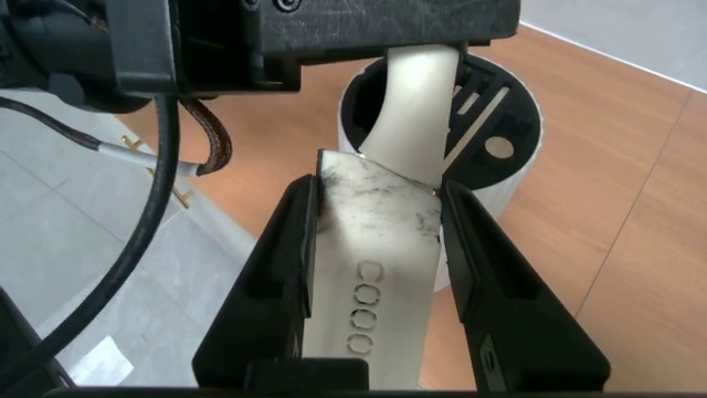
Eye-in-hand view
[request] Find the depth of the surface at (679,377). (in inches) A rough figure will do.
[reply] Close to 14 in.
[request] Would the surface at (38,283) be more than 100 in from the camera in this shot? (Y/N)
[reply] N
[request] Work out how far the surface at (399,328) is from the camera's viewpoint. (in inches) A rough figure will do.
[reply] 5 in or so.
